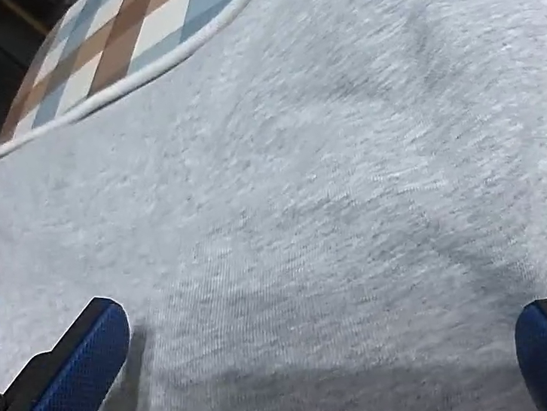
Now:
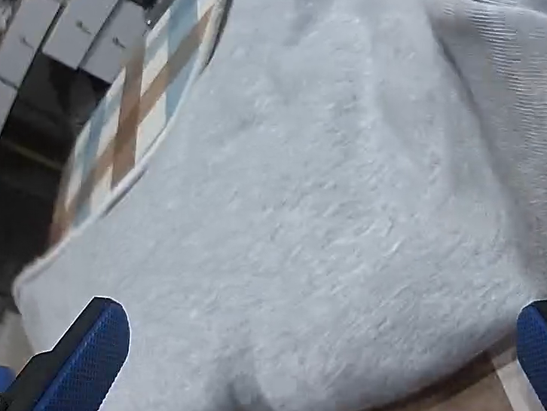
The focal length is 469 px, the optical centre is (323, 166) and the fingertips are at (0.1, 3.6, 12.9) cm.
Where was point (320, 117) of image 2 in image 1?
[466, 127]
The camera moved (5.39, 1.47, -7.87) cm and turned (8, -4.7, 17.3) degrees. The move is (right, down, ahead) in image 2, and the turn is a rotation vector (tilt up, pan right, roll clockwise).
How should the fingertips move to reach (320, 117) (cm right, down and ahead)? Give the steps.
Same point in image 1: (466, 127)
Lens distortion: small
Corrected for the turn = (466, 127) rotated by (-8, 4.7, -17.3) degrees = (499, 144)
Disparity in x = 499 - 320 = 179 px
Pixels from centre = 499 - 323 = 176 px
Depth = (focal length × move right - pixels from centre × move ahead) / disparity = (469 × 5.39 - 176 × (-7.87)) / 179 = (2527.91 - (-1385.12)) / 179 = 3913.03 / 179 = 21.9 cm
Right of the camera = (x - centre x) × depth / focal length = (320 - 323) × 21.9 / 469 = -0.1 cm
Down from the camera = (y - centre y) × depth / focal length = (117 - 166) × 21.9 / 469 = -2.3 cm
From the fingertips = (right, down, depth) - fingertips = (-0.1, -2.3, 21.9) - (0.1, 3.6, 12.9) = (-0.2, -5.9, 9.0) cm
Would the fingertips close on that exact spot? no
